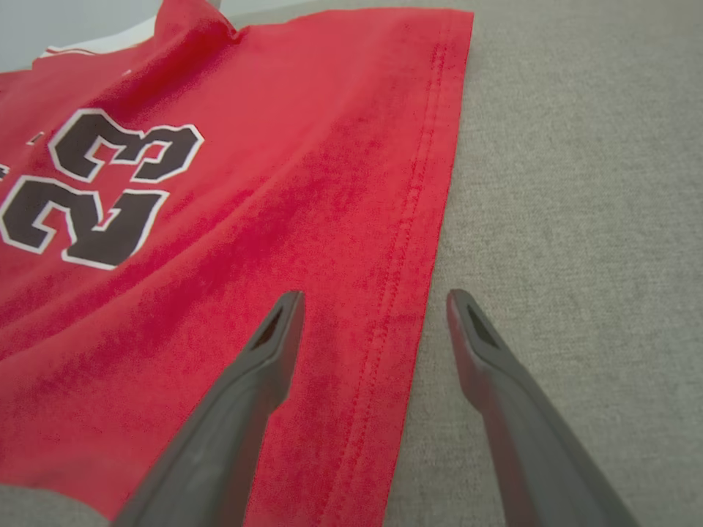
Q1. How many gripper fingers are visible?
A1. Two fingers.

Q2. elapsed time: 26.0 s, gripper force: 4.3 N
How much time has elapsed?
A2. The elapsed time is 26.0 s.

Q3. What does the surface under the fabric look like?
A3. It is a plain grey surface that looks like woven cloth.

Q4. Estimate how far from the lens the red hem at (425, 219) is. Tell me briefly.
A4. The red hem at (425, 219) sits about 14.4 cm away.

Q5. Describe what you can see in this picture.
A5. A red garment with dark, white-outlined numbers lies on a plain grey surface. Its stitched edge runs down the middle of the view. Two dark gripper fingers reach in from the bottom.

